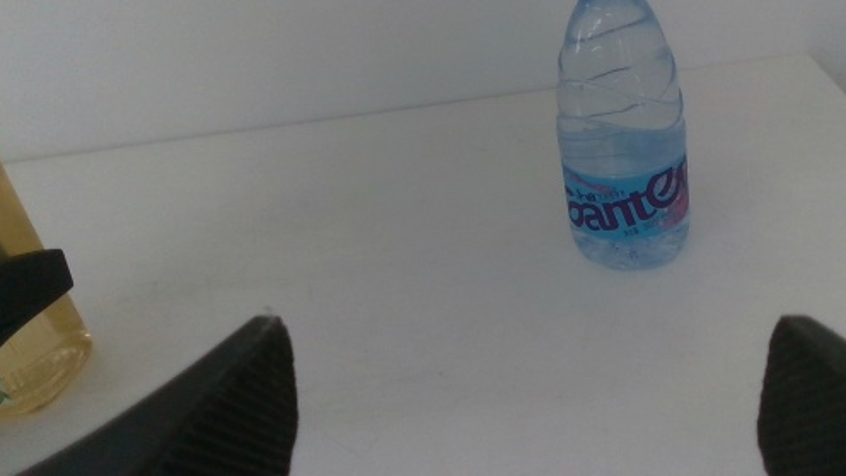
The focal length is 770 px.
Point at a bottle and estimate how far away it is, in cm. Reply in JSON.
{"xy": [618, 91], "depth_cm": 36.6}
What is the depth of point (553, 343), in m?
0.371
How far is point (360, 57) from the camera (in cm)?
62.7
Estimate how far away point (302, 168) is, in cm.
58.1
